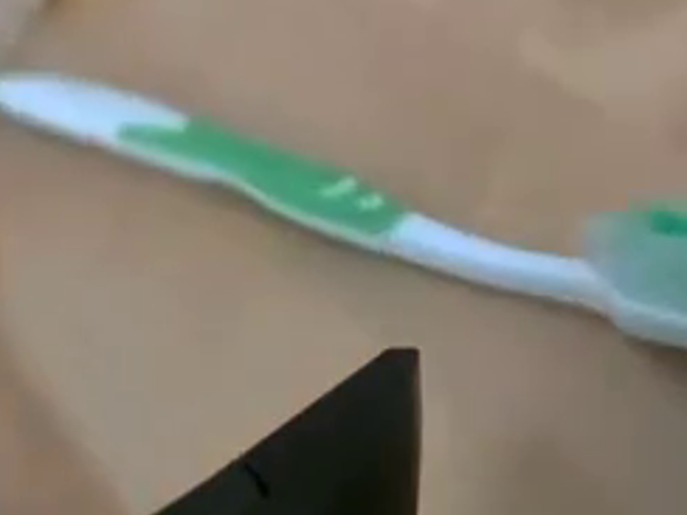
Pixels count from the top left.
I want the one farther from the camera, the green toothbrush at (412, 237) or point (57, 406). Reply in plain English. Point (57, 406).
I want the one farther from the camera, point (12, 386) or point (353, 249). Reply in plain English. Point (12, 386).
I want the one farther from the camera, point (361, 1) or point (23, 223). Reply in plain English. Point (23, 223).
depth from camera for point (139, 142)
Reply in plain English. Its depth is about 175 mm.
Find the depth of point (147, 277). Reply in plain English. About 168 mm.
